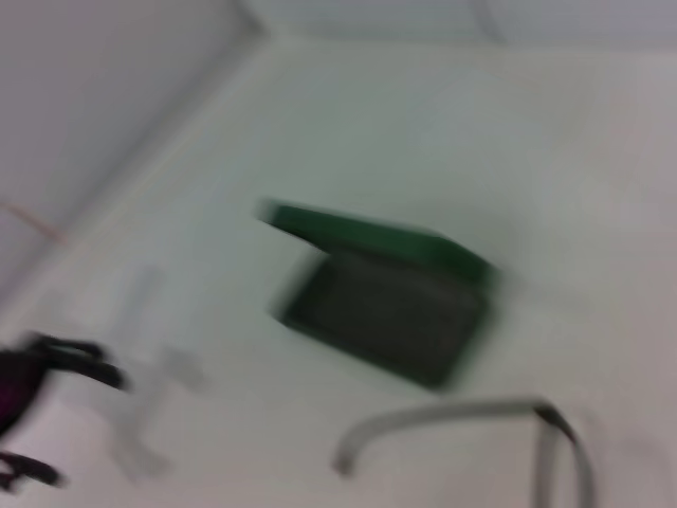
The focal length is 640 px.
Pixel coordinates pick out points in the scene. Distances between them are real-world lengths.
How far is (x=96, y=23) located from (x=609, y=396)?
0.638m

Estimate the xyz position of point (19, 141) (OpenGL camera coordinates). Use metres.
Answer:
(-0.348, 0.122, -0.690)

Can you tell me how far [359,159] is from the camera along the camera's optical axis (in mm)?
622

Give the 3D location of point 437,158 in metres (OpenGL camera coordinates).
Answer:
(0.079, 0.084, -0.552)

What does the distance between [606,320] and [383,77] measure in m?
0.421

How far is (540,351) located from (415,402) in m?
0.082

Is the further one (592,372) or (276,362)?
(276,362)

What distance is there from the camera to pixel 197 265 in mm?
653

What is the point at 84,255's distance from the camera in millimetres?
769

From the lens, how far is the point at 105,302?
0.706 meters

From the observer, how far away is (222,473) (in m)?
0.453

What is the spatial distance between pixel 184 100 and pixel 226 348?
388mm

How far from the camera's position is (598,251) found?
1.288 feet

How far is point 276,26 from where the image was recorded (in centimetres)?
84.9

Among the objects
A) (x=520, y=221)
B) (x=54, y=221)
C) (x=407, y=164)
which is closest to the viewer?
(x=520, y=221)

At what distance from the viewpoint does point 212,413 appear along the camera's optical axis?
1.635 ft

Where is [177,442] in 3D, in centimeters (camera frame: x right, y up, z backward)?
(-13.0, -14.5, -49.8)

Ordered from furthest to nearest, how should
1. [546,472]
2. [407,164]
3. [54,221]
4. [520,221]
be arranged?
[54,221], [407,164], [520,221], [546,472]

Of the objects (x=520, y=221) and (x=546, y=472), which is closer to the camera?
(x=546, y=472)

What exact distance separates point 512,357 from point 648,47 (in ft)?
0.875

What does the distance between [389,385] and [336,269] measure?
127 millimetres

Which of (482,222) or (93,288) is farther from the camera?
(93,288)

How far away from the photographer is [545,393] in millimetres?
359
